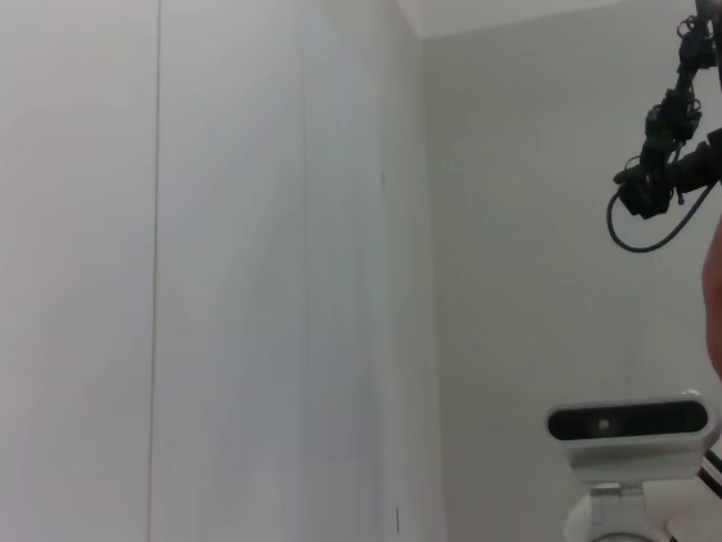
> Estimate, in the real 3D scene, the distance from the pale wall at (x=218, y=276) to point (x=601, y=66). (in metres)
1.30
> I'd like the distance from the camera to point (x=349, y=92). (in metres)
1.37
> depth check: point (x=161, y=420) vs point (x=368, y=92), which is farther
point (x=368, y=92)
> Distance of the pale wall at (x=218, y=276) from the lens in metres?
0.87
> Determine the additional camera distance of point (x=340, y=457) over point (x=201, y=389). (in metres)
0.35
> Give the 3D distance separating point (x=349, y=92) and point (x=368, y=92). (in metres)
0.12
> How far is point (x=601, y=66) from where the picture was taken in metres?
1.84
